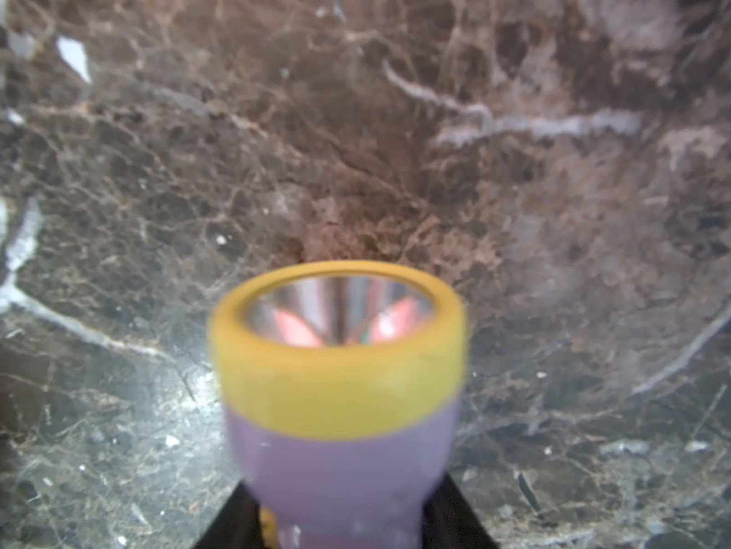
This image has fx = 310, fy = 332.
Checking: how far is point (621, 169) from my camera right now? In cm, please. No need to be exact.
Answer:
~8 centimetres
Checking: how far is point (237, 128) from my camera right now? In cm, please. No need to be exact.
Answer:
~7 centimetres
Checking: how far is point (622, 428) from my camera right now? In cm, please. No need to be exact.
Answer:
~10 centimetres
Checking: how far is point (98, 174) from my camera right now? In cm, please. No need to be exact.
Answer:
~7 centimetres
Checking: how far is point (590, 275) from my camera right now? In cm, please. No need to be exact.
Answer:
~9 centimetres
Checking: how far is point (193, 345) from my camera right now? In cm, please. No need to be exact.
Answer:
~8 centimetres
